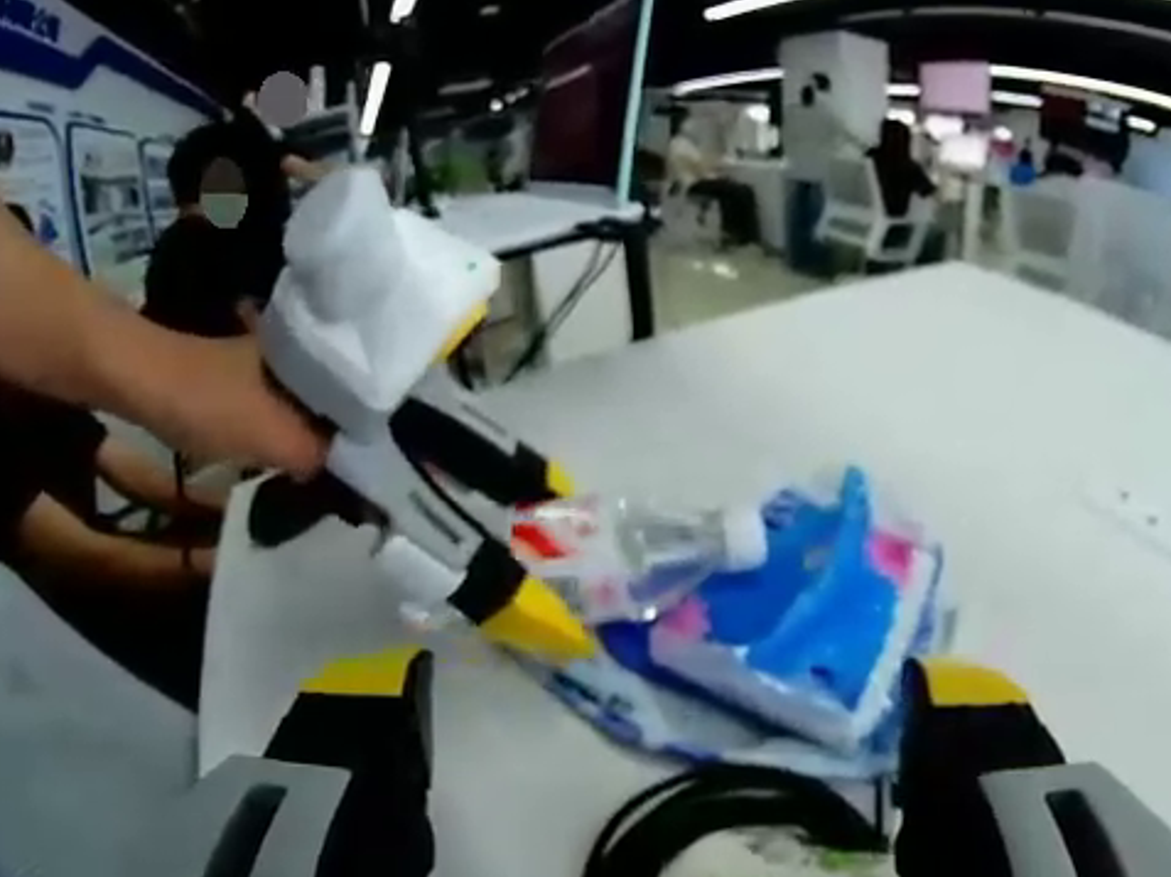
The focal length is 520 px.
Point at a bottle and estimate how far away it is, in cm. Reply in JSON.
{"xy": [624, 558], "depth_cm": 21.2}
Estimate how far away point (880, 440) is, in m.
0.370
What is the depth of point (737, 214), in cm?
410.1
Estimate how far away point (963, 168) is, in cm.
257.2
